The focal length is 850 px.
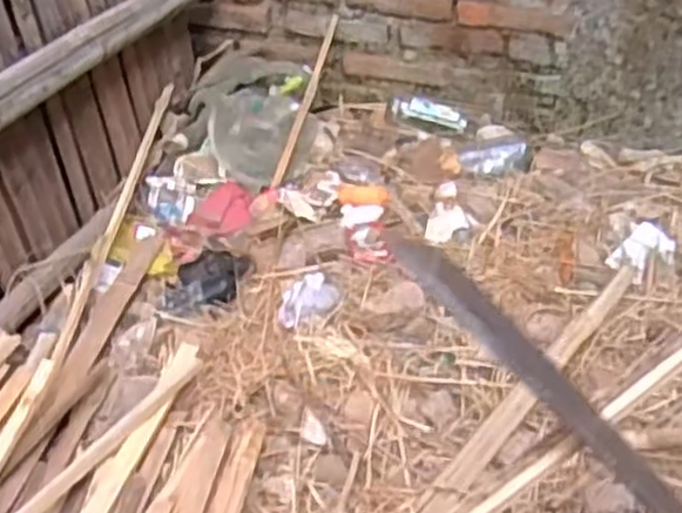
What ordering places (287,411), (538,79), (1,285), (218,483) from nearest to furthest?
(218,483) < (287,411) < (1,285) < (538,79)

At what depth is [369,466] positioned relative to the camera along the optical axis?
1007 millimetres

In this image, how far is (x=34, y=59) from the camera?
122.4cm

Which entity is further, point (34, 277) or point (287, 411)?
point (34, 277)

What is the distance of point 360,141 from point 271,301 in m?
0.429

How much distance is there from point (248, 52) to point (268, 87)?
97 millimetres

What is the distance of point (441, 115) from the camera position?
5.163 ft

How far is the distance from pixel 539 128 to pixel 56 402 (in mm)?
958

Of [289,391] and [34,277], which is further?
[34,277]

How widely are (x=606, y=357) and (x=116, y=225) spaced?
774 millimetres

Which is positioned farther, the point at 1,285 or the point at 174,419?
the point at 1,285

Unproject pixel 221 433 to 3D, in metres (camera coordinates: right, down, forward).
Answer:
(-0.145, 0.217, 1.044)

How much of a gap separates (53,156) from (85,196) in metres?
0.108

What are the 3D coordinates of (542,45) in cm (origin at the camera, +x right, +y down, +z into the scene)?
(35.7, -37.3, 147.6)

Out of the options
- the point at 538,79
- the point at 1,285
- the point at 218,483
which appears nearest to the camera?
the point at 218,483

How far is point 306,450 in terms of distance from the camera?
1.034 meters

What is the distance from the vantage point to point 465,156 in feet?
4.962

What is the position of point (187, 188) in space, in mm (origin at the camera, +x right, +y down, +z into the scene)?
(-264, -117, 1480)

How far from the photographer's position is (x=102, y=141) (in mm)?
1439

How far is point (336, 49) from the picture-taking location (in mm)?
1652

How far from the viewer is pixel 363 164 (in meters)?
1.491

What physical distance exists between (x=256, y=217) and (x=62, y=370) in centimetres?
41.6

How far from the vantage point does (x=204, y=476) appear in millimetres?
990
